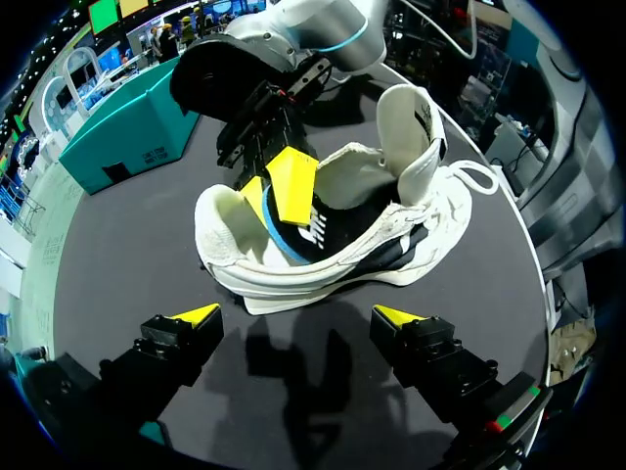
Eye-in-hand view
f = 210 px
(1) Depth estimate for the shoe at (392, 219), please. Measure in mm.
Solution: about 108 mm
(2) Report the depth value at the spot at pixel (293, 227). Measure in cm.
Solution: about 12.3 cm
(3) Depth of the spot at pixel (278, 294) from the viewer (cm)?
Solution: about 13.8 cm
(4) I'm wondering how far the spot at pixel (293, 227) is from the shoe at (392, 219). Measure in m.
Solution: about 0.057 m
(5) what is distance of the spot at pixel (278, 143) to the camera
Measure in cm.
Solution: about 11.2 cm
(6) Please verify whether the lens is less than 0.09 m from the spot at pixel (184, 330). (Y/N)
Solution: Y
